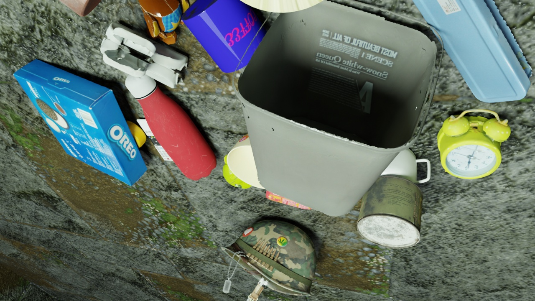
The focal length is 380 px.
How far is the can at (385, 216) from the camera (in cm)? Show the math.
Edge pixels: (389, 175), (389, 247)
Physical size across the line of sight ≈ 11.0 cm
Apparent size = 247 − 175 = 72 px
Distance from the camera = focal length × physical size / apparent size = 380 × 11.0 / 72 = 58.1 cm
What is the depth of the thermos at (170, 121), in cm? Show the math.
Edge pixels: (132, 75), (205, 177)
Physical size across the line of sight ≈ 22.6 cm
Apparent size = √((205 − 132)² + (177 − 75)²) = 125 px
Distance from the camera = focal length × physical size / apparent size = 380 × 22.6 / 125 = 68.7 cm
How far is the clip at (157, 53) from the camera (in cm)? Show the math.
Edge pixels: (102, 39), (179, 76)
Physical size across the line of sight ≈ 12.5 cm
Apparent size = √((179 − 102)² + (76 − 39)²) = 85 px
Distance from the camera = focal length × physical size / apparent size = 380 × 12.5 / 85 = 55.9 cm
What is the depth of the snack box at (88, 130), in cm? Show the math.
Edge pixels: (47, 63), (130, 185)
Physical size across the line of sight ≈ 29.3 cm
Apparent size = √((130 − 47)² + (185 − 63)²) = 148 px
Distance from the camera = focal length × physical size / apparent size = 380 × 29.3 / 148 = 75.2 cm
